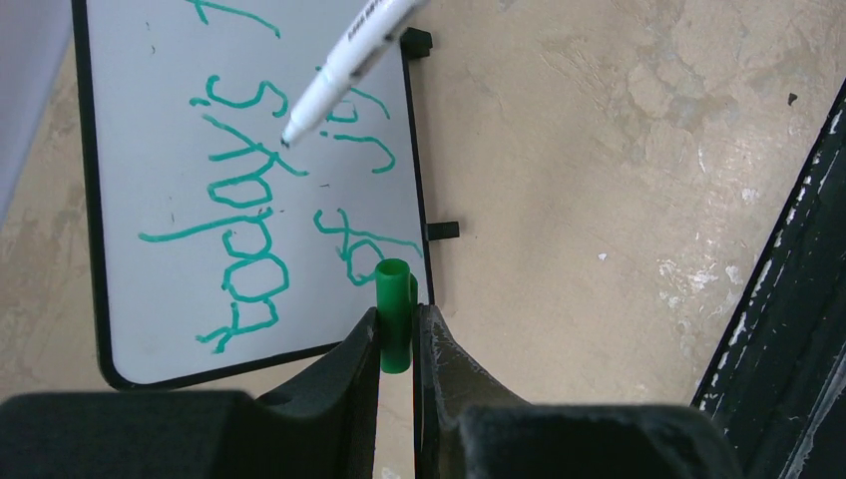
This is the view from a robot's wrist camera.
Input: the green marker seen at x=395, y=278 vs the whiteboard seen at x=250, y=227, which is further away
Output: It's the whiteboard.
